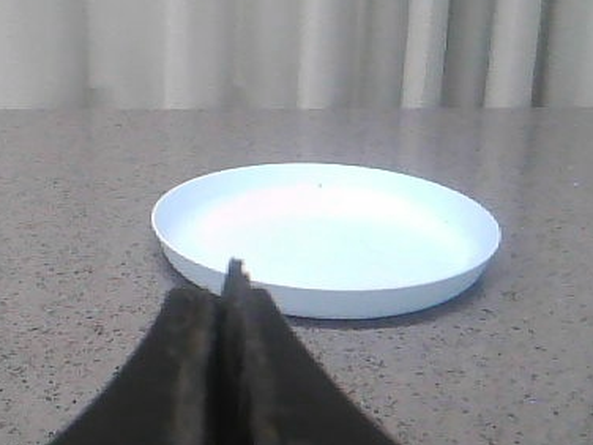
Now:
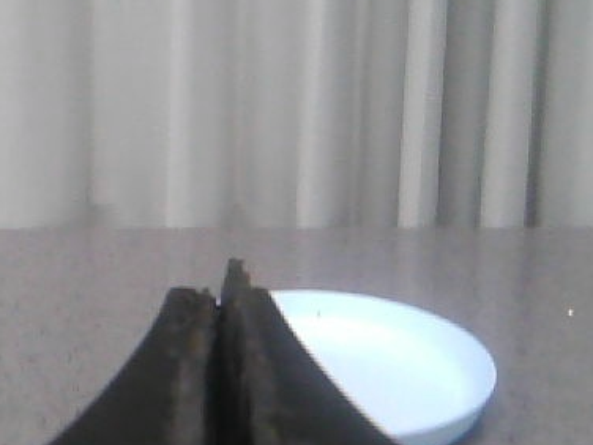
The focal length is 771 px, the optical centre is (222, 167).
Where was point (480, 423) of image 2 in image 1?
[482, 281]
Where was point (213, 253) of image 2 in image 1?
[213, 131]
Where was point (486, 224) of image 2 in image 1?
[492, 105]
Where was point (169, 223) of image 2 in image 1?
[168, 104]
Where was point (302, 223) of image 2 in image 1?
[303, 104]
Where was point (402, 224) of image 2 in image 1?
[406, 105]
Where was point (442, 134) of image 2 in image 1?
[450, 11]
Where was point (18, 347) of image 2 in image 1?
[16, 215]
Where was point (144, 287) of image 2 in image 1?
[143, 162]
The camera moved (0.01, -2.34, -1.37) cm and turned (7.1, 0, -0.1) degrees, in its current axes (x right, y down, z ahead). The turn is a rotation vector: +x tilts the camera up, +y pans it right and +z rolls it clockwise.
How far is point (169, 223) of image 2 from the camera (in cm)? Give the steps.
Same point in image 1: (168, 104)
Lens distortion: small
Without the rotation = (168, 104) rotated by (-7.1, 0, 0.1) degrees = (168, 200)
Shift in y = 200 - 223 = -23 px
Pixels from centre = 200 - 167 = 33 px
Depth = (focal length × move down - pixels from centre × move ahead) / shift = (771 × (-2.34) - 33 × (-1.37)) / (-23) = (-1804.14 - (-45.21)) / (-23) = -1758.93 / (-23) = 76.5 cm
